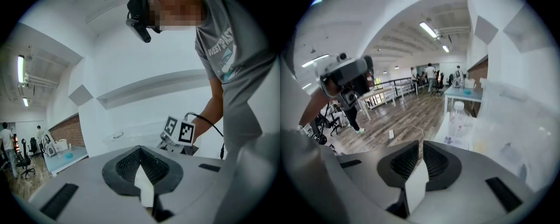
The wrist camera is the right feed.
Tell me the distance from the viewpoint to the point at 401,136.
134.2 centimetres, roughly.
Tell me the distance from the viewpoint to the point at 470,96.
91.2 centimetres, roughly.
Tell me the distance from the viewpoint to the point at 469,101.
243.2 centimetres, roughly.
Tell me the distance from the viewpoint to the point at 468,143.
26.3 centimetres, roughly.
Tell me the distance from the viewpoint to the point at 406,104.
273.0 centimetres, roughly.
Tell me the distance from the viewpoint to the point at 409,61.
518.5 centimetres, roughly.
